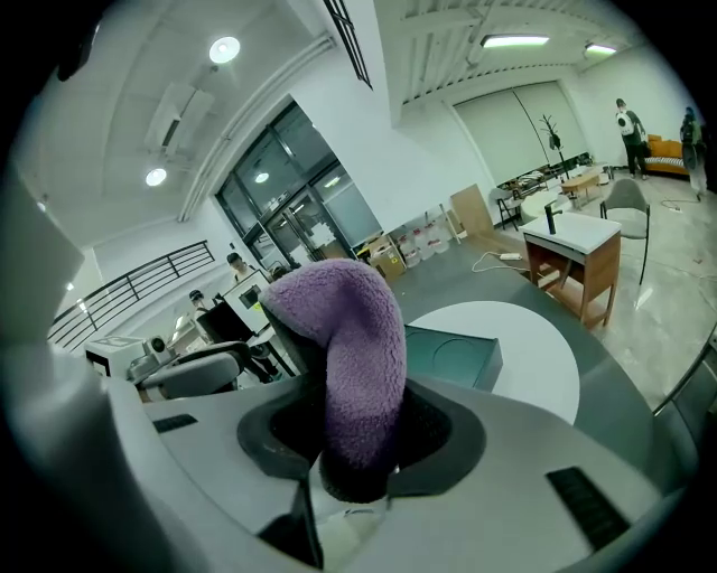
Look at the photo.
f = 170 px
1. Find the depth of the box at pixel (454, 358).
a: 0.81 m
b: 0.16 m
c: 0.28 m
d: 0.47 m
c
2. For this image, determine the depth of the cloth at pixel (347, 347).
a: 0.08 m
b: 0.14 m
a
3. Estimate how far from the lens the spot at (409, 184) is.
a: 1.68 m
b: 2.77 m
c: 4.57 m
b
